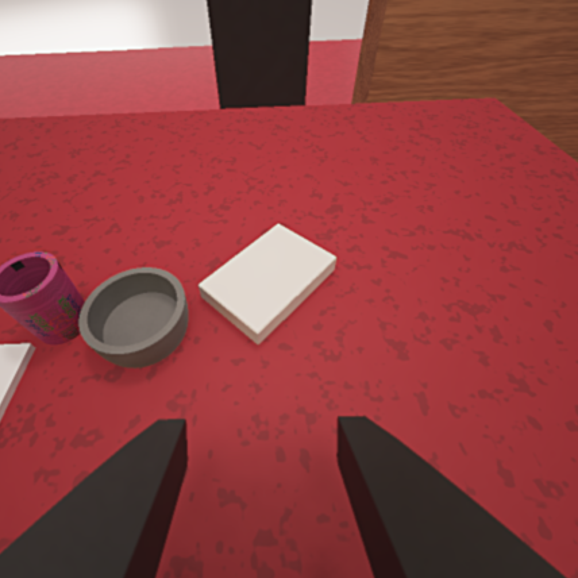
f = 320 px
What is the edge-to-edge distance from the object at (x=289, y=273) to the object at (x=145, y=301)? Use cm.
1.1 cm
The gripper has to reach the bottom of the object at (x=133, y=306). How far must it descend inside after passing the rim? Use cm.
1.9 cm
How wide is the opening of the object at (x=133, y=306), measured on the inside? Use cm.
5.2 cm
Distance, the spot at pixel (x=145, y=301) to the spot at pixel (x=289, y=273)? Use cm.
9.9 cm
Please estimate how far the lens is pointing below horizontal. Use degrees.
53 deg
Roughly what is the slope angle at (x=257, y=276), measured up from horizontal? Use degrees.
0 deg
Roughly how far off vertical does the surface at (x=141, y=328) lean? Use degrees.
90 deg
